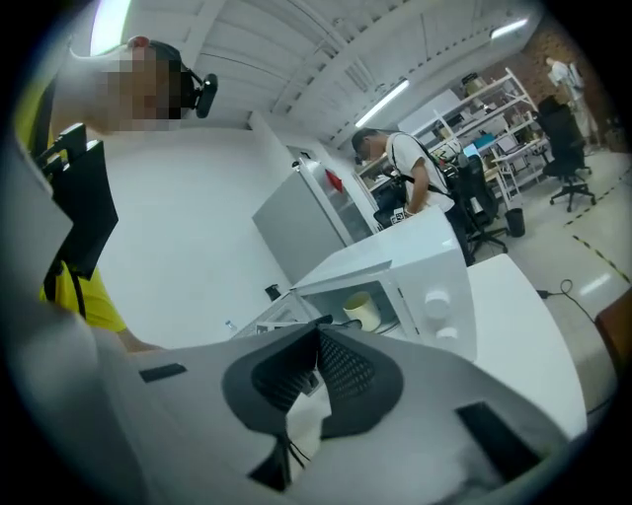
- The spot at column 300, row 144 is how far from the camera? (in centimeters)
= 161.9
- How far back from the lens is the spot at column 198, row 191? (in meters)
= 0.897
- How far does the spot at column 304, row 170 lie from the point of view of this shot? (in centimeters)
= 70.3
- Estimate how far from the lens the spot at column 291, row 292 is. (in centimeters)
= 45.1
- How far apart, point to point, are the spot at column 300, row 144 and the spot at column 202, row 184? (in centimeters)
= 126.5
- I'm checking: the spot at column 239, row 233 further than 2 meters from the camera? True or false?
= false
